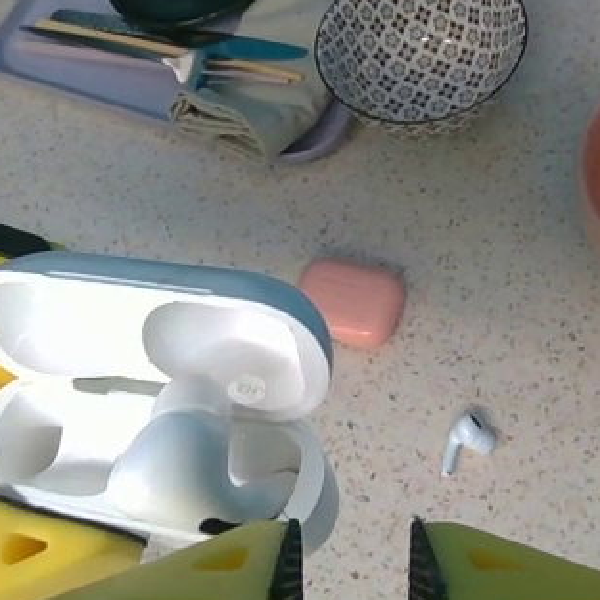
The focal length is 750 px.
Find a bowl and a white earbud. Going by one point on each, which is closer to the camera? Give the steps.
Bowl: at (420, 43), depth ≈ 46.4 cm
White earbud: at (466, 434), depth ≈ 36.8 cm
Compare the depths: 36.8 < 46.4
Closer to the camera: white earbud
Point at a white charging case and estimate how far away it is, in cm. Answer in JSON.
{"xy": [92, 330], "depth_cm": 11.8}
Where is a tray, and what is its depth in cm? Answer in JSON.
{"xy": [138, 91], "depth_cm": 52.1}
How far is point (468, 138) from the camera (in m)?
0.45
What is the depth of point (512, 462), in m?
0.37
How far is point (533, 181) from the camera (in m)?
0.43
